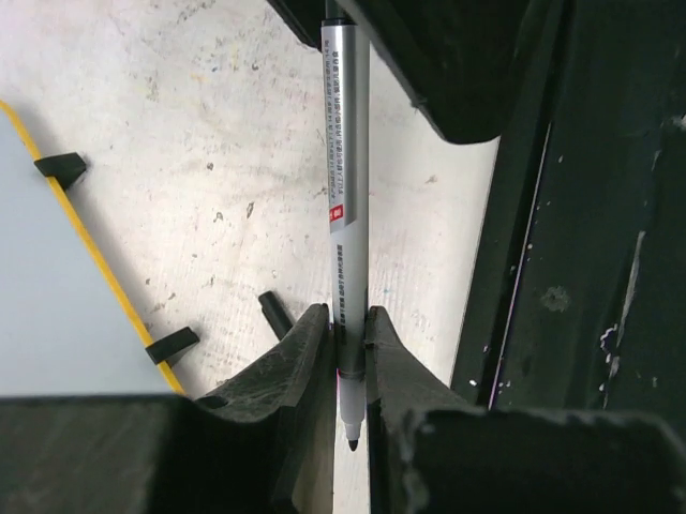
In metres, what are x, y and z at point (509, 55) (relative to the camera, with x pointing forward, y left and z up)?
(0.074, -0.027, 0.033)

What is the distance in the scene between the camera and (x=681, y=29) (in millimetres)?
271

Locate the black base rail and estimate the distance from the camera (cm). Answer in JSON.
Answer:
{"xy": [665, 268], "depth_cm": 26.3}

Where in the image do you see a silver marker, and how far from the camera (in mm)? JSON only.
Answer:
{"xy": [346, 161], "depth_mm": 111}

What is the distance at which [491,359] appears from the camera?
0.285m

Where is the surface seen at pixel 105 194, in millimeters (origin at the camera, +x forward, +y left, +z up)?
(354, 176, 47)

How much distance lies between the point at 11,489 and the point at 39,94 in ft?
1.409

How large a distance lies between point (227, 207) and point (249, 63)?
104 millimetres

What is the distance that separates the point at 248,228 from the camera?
32.6 cm

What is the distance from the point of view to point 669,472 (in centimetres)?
3.0

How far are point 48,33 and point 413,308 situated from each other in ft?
1.171

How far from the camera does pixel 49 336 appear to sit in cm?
28.2

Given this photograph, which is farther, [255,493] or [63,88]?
[63,88]

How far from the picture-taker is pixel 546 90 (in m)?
0.290

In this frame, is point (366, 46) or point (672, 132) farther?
point (672, 132)

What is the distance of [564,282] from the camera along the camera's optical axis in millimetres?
277

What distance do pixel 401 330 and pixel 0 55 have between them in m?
0.387

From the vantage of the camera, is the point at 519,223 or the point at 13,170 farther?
the point at 13,170

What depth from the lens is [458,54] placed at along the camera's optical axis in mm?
71
